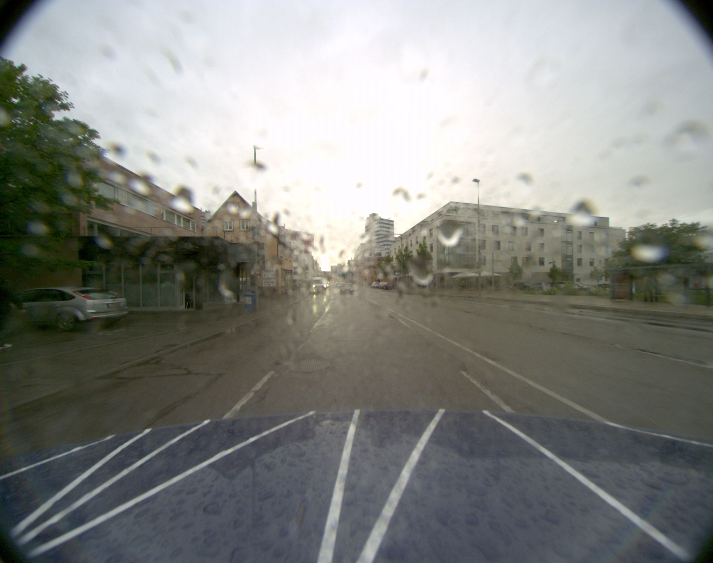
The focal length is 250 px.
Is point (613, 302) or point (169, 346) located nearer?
point (169, 346)

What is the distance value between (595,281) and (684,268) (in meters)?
53.8

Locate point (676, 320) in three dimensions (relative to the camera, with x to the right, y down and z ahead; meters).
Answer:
(11.65, 1.34, 9.17)

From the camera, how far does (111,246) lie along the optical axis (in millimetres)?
14110

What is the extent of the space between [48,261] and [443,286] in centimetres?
4909

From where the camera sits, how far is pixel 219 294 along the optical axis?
19038 mm

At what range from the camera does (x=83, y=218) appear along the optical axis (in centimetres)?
1420

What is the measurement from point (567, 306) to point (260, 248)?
17.8 metres

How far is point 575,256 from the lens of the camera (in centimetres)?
5510

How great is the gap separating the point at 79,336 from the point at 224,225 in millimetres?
24692

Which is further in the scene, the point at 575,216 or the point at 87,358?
the point at 575,216

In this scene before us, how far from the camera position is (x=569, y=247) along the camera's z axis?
183ft

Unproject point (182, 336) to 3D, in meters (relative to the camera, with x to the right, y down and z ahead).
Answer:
(-6.09, 1.82, 8.69)

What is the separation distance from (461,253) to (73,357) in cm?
4779

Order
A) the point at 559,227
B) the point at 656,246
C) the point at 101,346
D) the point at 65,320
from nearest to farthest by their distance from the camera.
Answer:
the point at 101,346
the point at 65,320
the point at 656,246
the point at 559,227

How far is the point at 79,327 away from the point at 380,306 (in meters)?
14.4

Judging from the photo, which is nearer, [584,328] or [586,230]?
[584,328]

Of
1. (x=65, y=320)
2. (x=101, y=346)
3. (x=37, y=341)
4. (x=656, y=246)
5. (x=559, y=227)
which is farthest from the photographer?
(x=559, y=227)

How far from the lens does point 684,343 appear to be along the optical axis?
612 cm

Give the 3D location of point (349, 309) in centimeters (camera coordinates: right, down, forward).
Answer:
(-52, 157, 1560)

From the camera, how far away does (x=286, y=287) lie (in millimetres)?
35749

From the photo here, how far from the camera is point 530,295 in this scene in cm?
2962

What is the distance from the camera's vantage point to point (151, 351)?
683 centimetres
